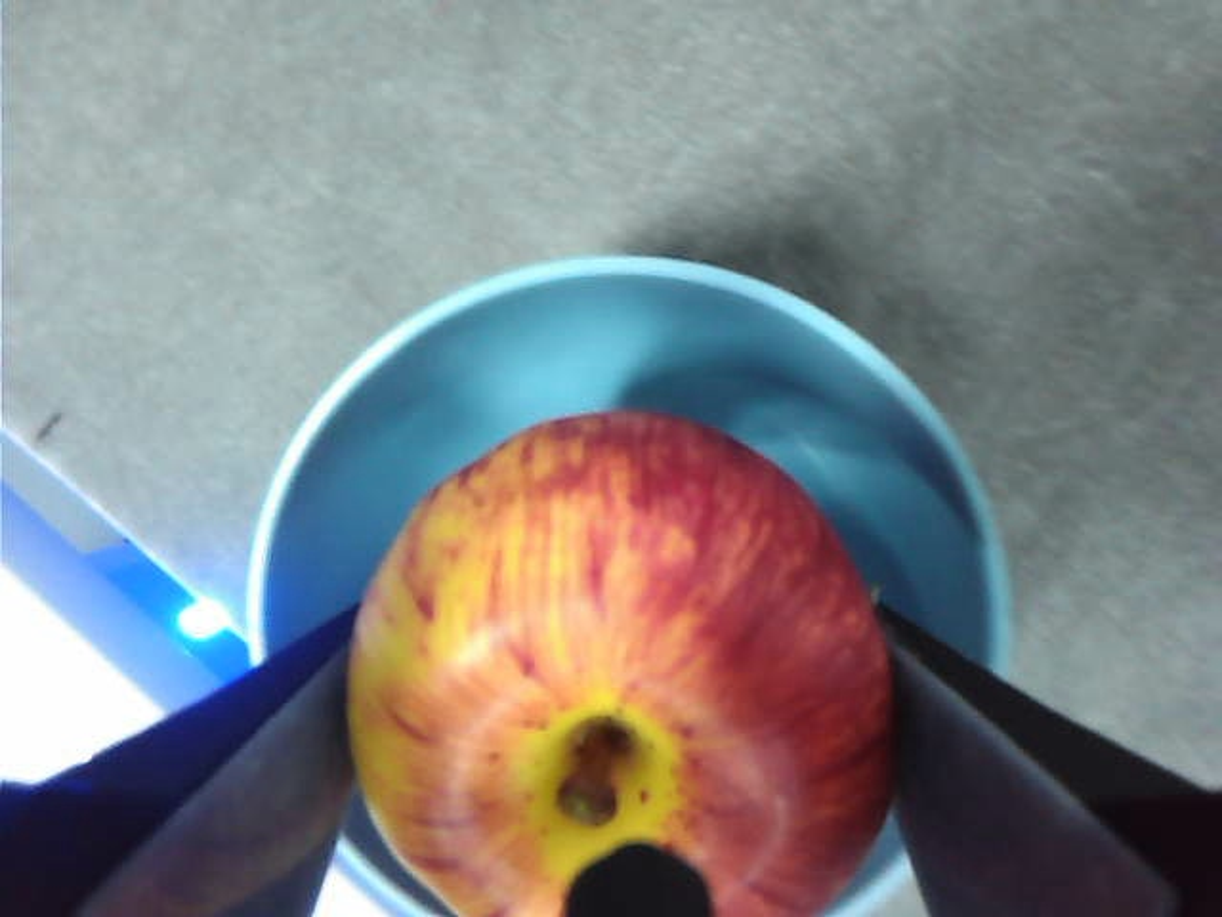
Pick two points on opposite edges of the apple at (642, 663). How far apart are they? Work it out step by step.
Physical span ~ 6.3 cm
Opposite edges: (350, 663), (888, 663)
Span in pixels = 888 - 350 = 538 px
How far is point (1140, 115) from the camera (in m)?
0.173
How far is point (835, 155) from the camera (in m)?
0.177
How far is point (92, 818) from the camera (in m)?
0.066
